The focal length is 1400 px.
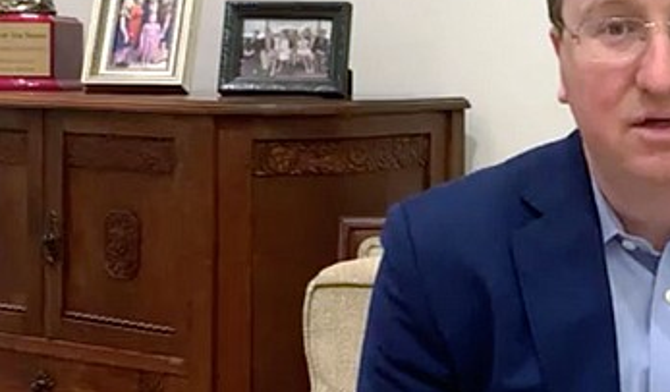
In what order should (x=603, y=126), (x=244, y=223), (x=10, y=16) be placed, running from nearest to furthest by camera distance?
1. (x=603, y=126)
2. (x=244, y=223)
3. (x=10, y=16)

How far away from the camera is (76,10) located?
2.86 meters

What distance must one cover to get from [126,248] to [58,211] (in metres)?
0.15

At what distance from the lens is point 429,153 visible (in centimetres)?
227

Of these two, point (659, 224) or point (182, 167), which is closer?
point (659, 224)

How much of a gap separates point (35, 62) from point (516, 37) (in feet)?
2.71

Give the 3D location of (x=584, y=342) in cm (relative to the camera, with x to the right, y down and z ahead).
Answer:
(25, 15, 139)

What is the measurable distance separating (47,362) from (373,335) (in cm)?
92

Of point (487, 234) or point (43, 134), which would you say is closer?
point (487, 234)

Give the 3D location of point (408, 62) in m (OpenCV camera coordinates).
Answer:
(0.13, -0.23, 2.41)

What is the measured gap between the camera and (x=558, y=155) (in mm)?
1493

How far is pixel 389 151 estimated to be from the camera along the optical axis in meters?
2.20

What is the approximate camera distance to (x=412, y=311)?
145 cm

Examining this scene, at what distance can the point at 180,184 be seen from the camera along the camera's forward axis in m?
2.07

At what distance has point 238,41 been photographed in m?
2.27

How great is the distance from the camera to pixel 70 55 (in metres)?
2.53

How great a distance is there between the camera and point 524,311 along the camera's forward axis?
4.64 ft

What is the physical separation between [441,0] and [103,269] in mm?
709

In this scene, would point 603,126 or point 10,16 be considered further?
point 10,16

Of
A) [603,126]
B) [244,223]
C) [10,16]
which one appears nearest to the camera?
[603,126]

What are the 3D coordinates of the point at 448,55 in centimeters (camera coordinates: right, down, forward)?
(19, -24, 236)

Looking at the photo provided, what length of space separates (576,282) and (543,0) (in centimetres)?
93

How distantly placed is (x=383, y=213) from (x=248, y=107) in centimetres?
32
